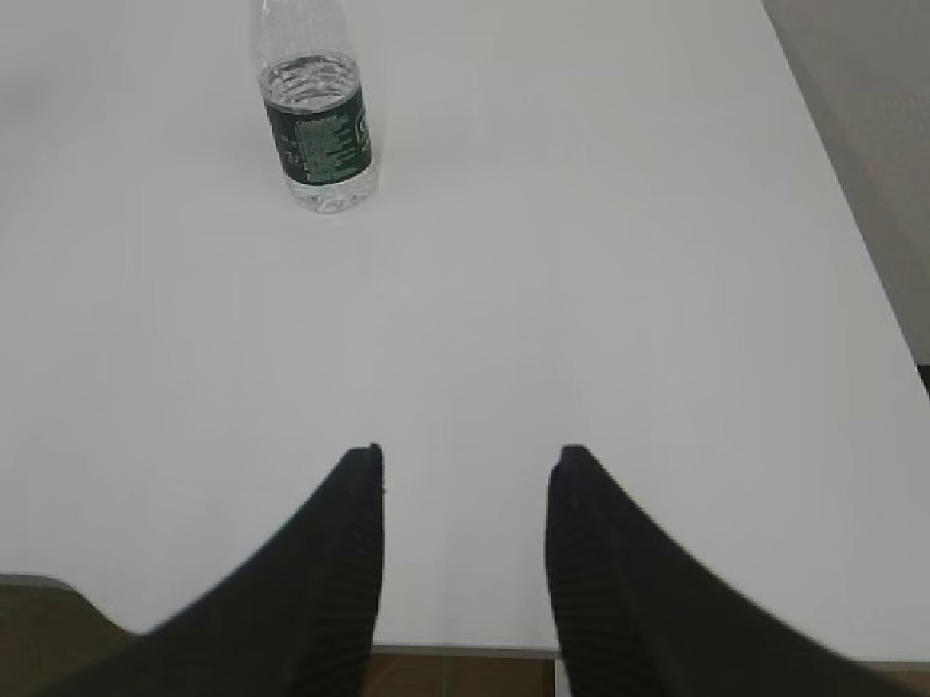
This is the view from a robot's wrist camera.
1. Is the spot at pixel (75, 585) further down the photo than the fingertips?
yes
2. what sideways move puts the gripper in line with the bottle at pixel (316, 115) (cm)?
left 7.8
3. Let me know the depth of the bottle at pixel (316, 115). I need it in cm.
41.2
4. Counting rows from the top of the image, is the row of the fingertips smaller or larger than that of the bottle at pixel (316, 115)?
larger
